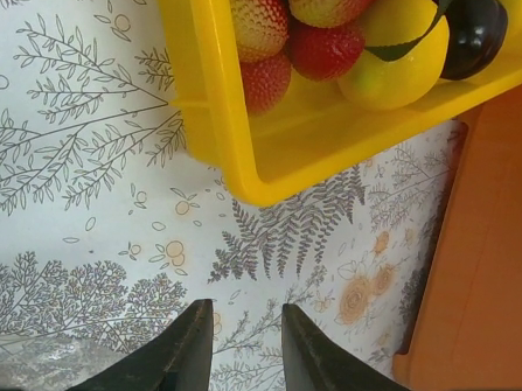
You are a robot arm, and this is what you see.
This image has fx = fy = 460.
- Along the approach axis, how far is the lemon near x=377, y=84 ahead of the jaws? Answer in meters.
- 0.161 m.
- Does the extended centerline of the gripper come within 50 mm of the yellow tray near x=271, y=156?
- Yes.
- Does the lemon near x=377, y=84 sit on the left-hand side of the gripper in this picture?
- No.
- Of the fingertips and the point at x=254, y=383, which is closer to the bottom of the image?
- The point at x=254, y=383.
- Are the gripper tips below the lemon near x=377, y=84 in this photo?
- Yes.
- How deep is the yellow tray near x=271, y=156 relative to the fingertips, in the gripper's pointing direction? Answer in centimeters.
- 11.2 cm.
